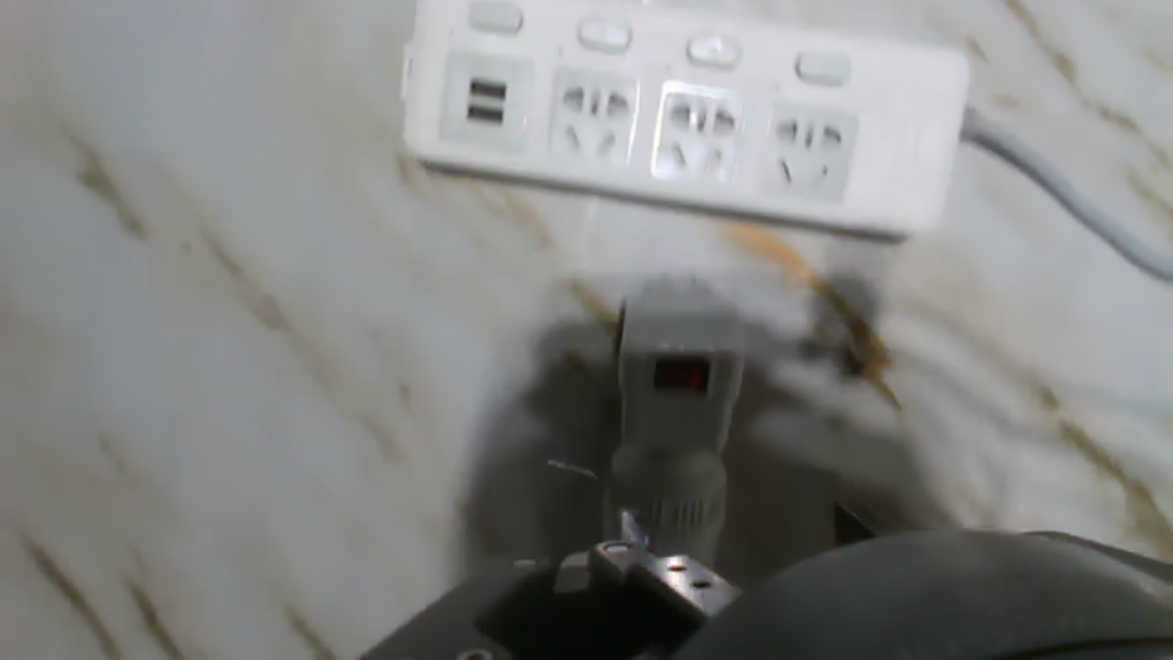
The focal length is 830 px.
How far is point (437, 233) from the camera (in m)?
0.36
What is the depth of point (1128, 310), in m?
0.36
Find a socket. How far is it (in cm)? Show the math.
Pixel: (596, 98)
Opposite edges: (585, 161), (599, 72)
Span in the image = √((599 − 585)² + (161 − 72)²) = 90 px
Real span ≈ 3.3 cm
Distance from the camera = focal length × real span ÷ span in the image = 830 × 3.3 ÷ 90 = 30.4 cm
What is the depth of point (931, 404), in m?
0.36
